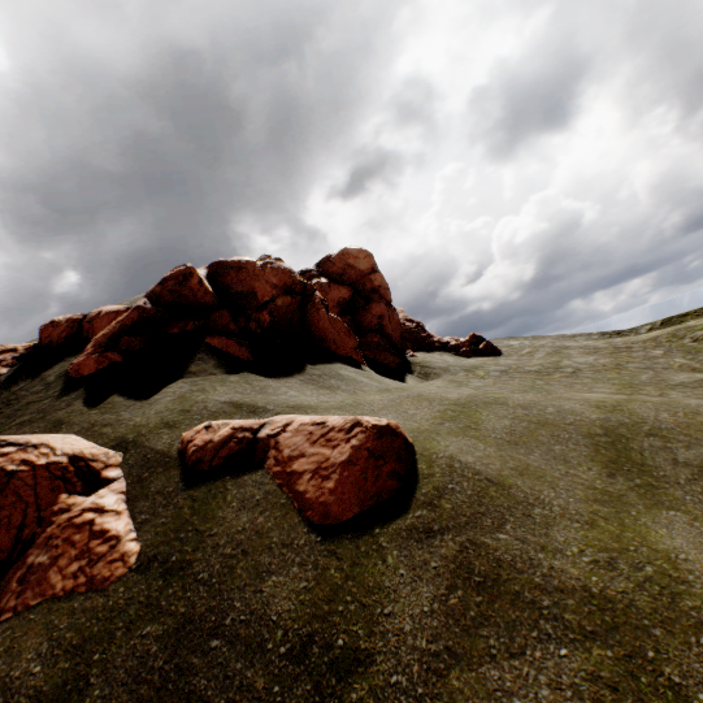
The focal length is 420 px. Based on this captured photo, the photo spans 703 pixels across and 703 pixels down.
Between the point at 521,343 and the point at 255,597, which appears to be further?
the point at 521,343

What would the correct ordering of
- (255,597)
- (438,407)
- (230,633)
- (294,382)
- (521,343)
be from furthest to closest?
(521,343) → (294,382) → (438,407) → (255,597) → (230,633)

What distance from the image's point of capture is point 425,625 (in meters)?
4.92

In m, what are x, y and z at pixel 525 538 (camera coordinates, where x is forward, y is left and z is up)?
(6.12, -2.55, -2.77)

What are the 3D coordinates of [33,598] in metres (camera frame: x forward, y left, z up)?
(6.38, 5.25, -4.07)

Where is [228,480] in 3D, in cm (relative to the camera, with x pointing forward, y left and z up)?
(787, 242, -252)

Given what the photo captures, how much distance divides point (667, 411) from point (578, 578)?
8171 mm

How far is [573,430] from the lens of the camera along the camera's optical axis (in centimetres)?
1008

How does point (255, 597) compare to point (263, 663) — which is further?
point (255, 597)

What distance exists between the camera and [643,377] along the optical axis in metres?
20.2

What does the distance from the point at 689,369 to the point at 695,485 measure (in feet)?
52.6

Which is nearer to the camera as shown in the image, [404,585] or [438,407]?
[404,585]

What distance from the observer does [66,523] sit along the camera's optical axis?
7.35m

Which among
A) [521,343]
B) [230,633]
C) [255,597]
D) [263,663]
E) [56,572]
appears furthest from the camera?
[521,343]

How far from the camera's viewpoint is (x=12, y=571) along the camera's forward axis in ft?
22.1

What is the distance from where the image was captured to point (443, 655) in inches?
182

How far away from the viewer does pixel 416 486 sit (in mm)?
7089

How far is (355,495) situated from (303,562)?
135cm

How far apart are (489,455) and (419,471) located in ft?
5.70

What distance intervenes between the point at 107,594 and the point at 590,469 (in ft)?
29.8

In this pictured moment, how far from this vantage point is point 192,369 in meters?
13.3

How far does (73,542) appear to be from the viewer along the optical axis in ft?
23.1

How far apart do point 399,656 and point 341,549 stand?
1.71m
